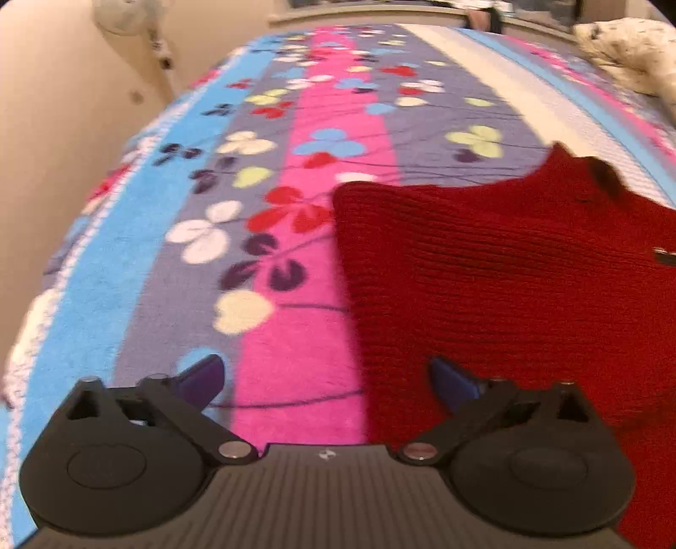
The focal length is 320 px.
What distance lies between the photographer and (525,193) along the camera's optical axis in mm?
202

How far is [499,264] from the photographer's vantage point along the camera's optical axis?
6.49 inches

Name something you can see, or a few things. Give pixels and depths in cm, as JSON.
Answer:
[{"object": "bed", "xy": [295, 127], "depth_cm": 35.3}]

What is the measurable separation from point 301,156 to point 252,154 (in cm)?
6.0

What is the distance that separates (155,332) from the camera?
19.4 centimetres

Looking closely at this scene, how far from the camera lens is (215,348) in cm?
18.4

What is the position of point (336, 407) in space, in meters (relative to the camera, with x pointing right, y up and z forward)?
(0.004, -0.066, 0.156)

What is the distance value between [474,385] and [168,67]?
1.842 m

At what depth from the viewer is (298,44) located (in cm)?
70.3

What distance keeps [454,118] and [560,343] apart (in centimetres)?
31.1

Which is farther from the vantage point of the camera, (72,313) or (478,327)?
(72,313)

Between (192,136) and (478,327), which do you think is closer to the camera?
(478,327)

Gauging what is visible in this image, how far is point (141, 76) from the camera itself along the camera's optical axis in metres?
1.242

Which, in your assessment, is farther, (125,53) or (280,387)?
(125,53)

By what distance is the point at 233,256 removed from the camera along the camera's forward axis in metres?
0.230

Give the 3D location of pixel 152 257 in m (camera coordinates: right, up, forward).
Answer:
(-0.152, 0.021, 0.239)

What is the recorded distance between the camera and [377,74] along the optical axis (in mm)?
461

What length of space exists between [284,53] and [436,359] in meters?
0.816
